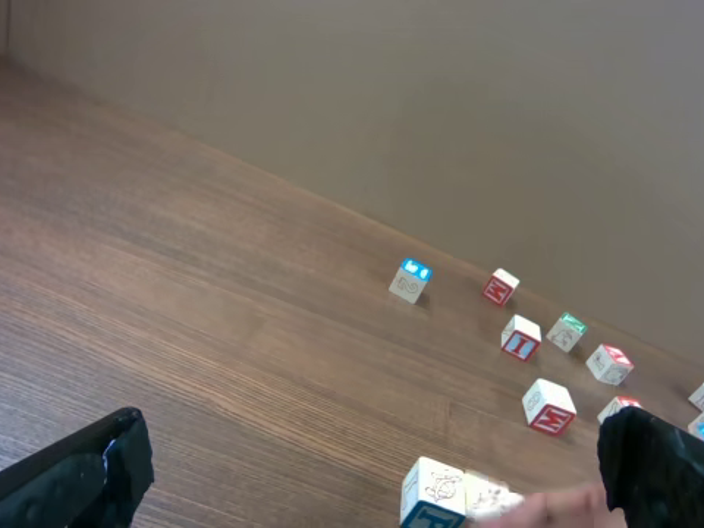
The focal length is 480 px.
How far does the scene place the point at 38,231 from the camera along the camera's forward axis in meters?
0.38

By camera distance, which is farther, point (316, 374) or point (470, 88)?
point (470, 88)

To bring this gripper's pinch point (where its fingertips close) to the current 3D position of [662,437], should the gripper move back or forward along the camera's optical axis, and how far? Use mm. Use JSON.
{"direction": "back", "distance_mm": 18}

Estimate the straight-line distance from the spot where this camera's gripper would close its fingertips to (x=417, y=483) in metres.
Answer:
0.20

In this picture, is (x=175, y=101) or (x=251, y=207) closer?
(x=251, y=207)

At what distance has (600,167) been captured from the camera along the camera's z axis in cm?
54.3

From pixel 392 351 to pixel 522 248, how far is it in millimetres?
289

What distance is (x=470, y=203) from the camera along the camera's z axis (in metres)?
0.59

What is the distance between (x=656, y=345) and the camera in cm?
63.4

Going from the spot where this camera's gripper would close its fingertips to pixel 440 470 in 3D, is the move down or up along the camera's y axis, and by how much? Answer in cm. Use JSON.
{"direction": "down", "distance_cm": 8.9}

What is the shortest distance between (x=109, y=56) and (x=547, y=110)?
0.53m

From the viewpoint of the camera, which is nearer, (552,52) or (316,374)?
(316,374)

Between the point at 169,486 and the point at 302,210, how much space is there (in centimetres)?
37.2

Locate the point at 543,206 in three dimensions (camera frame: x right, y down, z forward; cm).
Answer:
(23.9, -7.2, 57.8)

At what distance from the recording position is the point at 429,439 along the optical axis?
342 millimetres

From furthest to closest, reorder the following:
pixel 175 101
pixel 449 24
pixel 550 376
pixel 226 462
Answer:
pixel 175 101 → pixel 449 24 → pixel 550 376 → pixel 226 462

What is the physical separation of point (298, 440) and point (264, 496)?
0.04 meters

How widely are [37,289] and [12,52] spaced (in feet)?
1.52

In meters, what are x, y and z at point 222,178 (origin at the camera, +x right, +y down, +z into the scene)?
(-0.150, -0.100, 0.567)

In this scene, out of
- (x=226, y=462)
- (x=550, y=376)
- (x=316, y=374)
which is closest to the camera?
(x=226, y=462)

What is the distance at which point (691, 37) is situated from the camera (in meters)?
0.47

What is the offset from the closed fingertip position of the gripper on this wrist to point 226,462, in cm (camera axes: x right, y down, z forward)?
(-7.6, 7.8, 17.8)

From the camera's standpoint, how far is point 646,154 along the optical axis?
1.727 ft

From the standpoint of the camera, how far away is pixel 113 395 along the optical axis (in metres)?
0.28

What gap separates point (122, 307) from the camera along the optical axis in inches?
13.52

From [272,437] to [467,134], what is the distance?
0.41 m

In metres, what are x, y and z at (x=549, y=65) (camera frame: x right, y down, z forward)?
(0.216, -0.218, 0.506)
